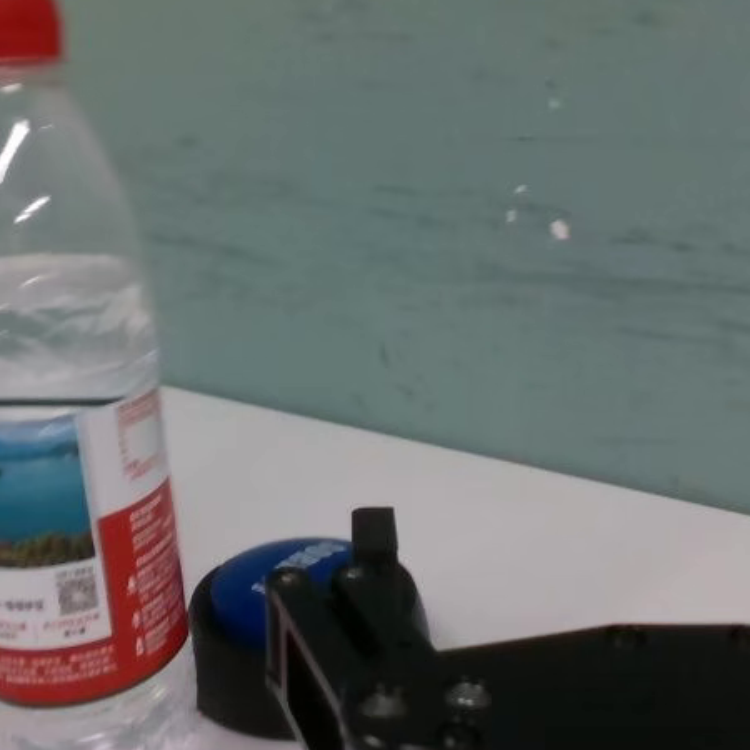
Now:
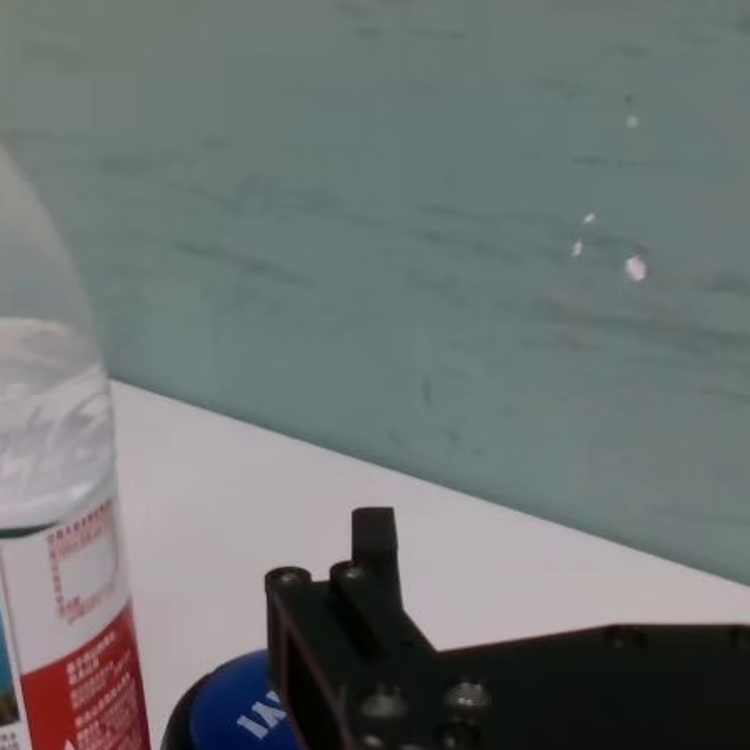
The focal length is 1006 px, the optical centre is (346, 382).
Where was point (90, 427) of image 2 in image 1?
[145, 327]
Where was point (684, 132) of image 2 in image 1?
[596, 114]
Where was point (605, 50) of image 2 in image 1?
[529, 47]
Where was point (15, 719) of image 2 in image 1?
[92, 554]
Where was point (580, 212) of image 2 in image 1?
[511, 184]
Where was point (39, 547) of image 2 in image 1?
[110, 415]
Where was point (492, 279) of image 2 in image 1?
[438, 247]
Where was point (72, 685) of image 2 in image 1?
[133, 531]
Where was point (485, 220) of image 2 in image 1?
[431, 196]
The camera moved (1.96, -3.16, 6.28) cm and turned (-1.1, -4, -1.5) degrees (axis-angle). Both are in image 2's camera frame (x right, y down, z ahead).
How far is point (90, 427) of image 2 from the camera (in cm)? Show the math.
Match in image 1: (145, 327)
Lens distortion: small
With the camera's turn undone = (145, 327) rotated by (1.1, 4, 1.5) degrees = (219, 304)
Disparity in x = 219 - 90 = 129 px
Pixels from centre = 219 - 346 = -127 px
Depth = (focal length * move right - pixels from centre * move ahead) / disparity = (1006 * 1.96 - (-127) * 6.28) / 129 = (1971.76 - (-797.56)) / 129 = 2769.32 / 129 = 21.5 cm
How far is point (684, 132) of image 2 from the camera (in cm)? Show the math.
Match in image 1: (596, 114)
Lens distortion: small
With the camera's turn undone = (596, 114) rotated by (1.1, 4, 1.5) degrees = (681, 95)
Disparity in y = 95 - 132 = -37 px
Pixels from centre = 95 - 382 = -287 px
Depth = (focal length * move down - pixels from centre * move ahead) / disparity = (1006 * (-3.16) - (-287) * 6.28) / (-37) = (-3178.96 - (-1802.36)) / (-37) = -1376.6 / (-37) = 37.2 cm
